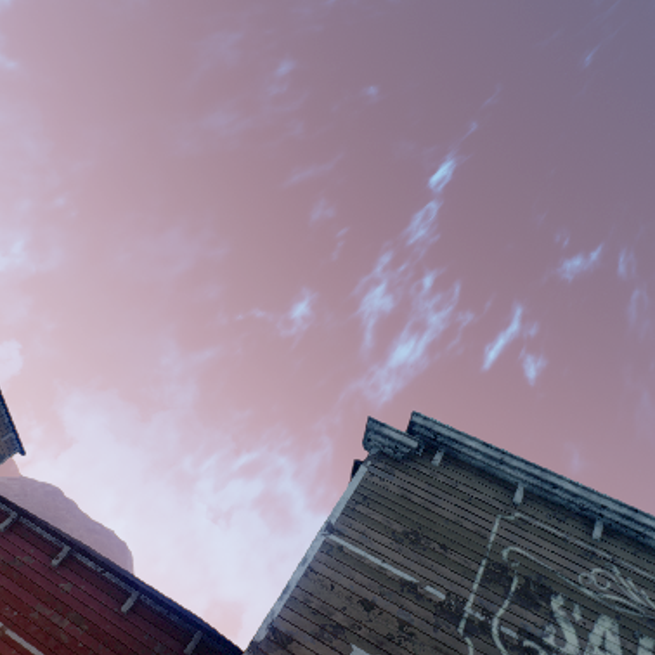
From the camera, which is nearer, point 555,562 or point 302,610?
point 302,610

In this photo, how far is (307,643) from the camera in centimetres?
911

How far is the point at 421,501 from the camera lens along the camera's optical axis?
38.5 ft

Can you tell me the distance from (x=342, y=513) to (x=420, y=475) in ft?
6.95

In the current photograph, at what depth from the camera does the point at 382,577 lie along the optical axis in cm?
1023

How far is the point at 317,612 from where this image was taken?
31.4 ft

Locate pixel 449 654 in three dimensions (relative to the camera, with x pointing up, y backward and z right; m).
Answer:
(-5.74, -9.25, 2.13)

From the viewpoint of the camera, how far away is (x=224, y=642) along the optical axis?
11417mm

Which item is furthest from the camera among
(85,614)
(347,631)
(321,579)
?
(85,614)

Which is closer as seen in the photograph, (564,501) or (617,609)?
(617,609)

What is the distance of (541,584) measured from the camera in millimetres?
10484

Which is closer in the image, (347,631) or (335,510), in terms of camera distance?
(347,631)

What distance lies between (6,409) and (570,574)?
64.9 feet

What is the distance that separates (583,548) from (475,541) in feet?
7.47

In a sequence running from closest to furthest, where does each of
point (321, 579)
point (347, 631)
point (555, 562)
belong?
point (347, 631) → point (321, 579) → point (555, 562)

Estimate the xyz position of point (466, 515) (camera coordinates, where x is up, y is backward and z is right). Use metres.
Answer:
(-4.08, -11.57, 2.98)

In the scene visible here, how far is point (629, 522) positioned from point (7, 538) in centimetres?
1433

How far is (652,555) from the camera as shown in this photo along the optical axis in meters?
11.3

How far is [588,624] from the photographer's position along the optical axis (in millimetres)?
9952

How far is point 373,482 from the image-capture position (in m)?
12.0

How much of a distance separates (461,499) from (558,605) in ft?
8.82

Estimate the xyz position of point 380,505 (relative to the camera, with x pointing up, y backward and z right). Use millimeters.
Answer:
(-3851, -11556, 1131)

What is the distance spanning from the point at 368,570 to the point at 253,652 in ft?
8.49
